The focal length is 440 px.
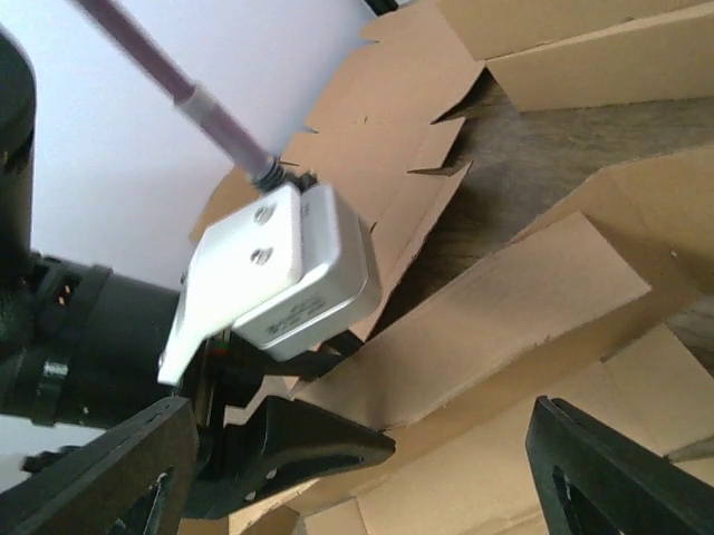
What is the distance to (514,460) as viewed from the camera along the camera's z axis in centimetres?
23.7

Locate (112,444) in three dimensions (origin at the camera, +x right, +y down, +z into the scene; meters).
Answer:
(-0.039, 0.029, 0.069)

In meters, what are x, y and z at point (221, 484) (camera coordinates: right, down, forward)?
(-0.046, 0.074, 0.148)

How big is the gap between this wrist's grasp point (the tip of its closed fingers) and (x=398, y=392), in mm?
101

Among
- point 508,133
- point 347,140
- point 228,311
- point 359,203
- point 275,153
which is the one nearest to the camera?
point 228,311

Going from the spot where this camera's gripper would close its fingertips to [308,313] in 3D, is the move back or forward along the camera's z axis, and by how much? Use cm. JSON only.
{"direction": "forward", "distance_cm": 2.7}

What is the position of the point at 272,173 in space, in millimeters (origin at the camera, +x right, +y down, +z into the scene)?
(-27, -31, 145)

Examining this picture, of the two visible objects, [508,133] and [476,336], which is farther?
[508,133]

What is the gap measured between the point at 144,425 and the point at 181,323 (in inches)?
2.46

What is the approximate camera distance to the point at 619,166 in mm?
165

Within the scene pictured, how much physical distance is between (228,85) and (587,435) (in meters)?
0.712

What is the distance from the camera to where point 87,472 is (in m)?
0.061

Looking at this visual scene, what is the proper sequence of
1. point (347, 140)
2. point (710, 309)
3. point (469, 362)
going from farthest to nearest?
point (347, 140) → point (710, 309) → point (469, 362)

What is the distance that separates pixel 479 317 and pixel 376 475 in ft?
0.506

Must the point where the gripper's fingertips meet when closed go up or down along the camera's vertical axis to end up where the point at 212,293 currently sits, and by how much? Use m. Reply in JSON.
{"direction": "up", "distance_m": 0.027}

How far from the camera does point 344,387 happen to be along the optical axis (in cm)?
21.7

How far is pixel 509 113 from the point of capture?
1.272 feet

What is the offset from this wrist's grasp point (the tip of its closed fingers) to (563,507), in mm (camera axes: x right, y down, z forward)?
(37, 10, -15)

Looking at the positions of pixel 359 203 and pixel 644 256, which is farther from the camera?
pixel 359 203

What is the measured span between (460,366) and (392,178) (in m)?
0.320

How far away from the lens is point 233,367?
150 millimetres

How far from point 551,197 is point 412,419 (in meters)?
0.208

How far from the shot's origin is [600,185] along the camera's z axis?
17.1 centimetres

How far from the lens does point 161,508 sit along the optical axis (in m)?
0.081

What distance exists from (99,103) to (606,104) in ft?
1.990

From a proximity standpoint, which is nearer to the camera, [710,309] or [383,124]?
[710,309]

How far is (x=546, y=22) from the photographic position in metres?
0.280
